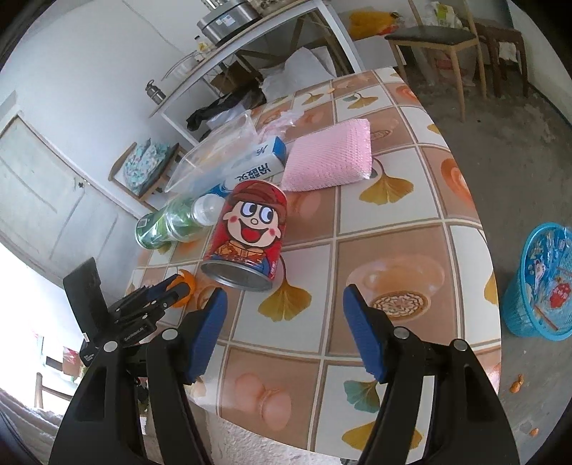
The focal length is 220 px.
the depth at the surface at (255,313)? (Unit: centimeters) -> 18.9 cm
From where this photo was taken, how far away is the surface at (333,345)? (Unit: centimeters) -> 13.7 cm
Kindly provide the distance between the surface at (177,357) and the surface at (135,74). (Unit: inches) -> 95.2 in
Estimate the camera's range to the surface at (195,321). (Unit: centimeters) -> 8.3 cm
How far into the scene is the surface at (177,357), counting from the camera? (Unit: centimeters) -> 6.5 cm
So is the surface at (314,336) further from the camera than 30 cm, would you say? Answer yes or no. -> no
